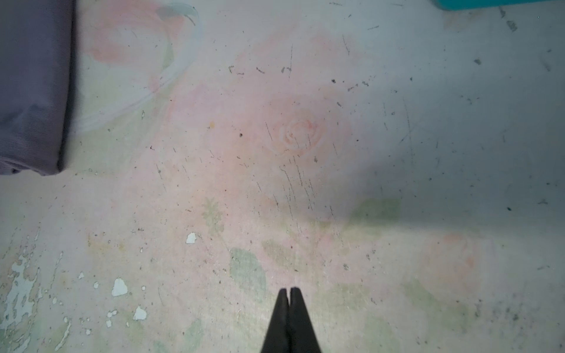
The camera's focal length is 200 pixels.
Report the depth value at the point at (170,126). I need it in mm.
205 mm

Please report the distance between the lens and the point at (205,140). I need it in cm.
19.6 cm

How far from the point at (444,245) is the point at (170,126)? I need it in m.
0.264 m

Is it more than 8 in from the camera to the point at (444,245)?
no

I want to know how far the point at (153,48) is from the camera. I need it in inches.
8.4 in

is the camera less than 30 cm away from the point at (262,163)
yes

